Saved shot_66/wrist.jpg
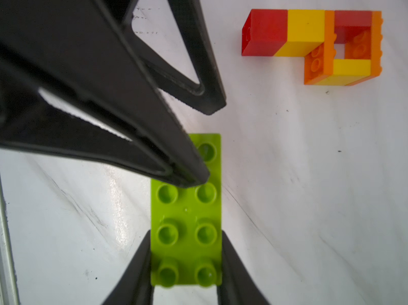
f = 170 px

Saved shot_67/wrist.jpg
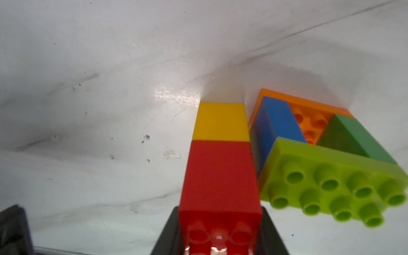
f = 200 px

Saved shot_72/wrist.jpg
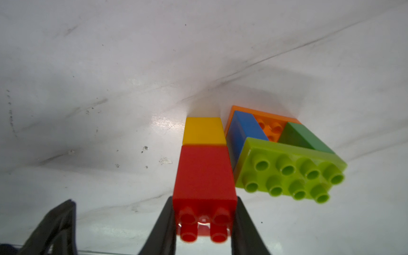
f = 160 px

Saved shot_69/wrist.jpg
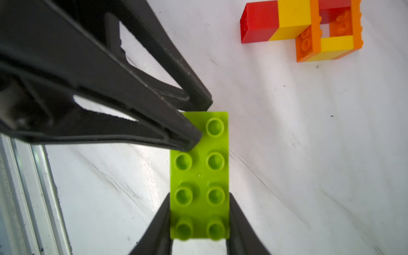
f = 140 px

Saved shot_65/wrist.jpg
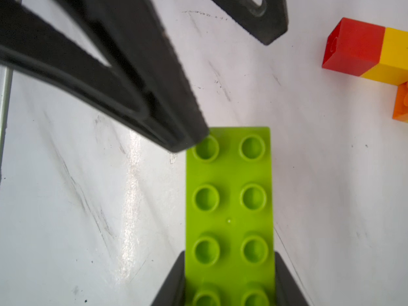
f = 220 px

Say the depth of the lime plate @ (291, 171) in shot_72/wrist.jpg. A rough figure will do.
Around 95 millimeters
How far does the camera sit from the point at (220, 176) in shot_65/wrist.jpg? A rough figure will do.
Around 78 millimeters
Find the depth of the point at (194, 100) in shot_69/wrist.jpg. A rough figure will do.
Around 88 millimeters
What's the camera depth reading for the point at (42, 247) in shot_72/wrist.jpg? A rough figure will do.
Around 85 millimeters
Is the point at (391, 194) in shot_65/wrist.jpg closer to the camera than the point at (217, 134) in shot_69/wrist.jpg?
No
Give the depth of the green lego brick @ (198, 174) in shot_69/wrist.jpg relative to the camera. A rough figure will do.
Around 75 millimeters
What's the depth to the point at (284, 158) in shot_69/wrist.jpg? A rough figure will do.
Around 206 millimeters
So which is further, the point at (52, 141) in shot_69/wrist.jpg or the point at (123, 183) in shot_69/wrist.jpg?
The point at (123, 183) in shot_69/wrist.jpg
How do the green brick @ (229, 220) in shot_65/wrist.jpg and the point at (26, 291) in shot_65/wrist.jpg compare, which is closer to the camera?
The green brick @ (229, 220) in shot_65/wrist.jpg
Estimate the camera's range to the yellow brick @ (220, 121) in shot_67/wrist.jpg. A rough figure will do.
Around 122 millimeters
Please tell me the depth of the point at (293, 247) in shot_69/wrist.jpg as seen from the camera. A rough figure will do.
Around 206 millimeters
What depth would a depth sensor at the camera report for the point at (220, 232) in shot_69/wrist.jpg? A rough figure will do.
Around 71 millimeters
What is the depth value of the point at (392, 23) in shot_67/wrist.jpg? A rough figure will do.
Around 101 millimeters
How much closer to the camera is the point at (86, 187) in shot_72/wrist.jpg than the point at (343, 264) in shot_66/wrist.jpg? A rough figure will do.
49 millimeters
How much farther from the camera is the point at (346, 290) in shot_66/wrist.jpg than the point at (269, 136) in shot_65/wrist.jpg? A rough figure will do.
156 millimeters
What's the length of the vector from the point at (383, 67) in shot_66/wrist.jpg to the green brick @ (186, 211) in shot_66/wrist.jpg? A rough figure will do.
Around 298 millimeters
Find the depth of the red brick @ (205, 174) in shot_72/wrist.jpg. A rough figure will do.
Around 87 millimeters
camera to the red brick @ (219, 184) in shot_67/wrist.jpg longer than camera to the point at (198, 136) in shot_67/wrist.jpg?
No
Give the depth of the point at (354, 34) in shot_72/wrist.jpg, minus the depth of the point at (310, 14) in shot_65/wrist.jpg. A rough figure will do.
-97 millimeters
